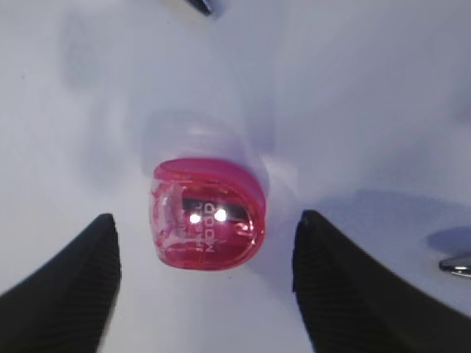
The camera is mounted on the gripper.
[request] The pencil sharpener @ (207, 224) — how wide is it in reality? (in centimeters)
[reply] Something like 4.0 centimeters.
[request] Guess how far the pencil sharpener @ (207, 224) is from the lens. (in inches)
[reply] Around 5.4 inches.
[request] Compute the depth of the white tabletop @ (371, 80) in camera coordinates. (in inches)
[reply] It's about 5.3 inches away.
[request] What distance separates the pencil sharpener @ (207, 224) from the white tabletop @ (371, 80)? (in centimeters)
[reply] Approximately 7.2 centimeters.
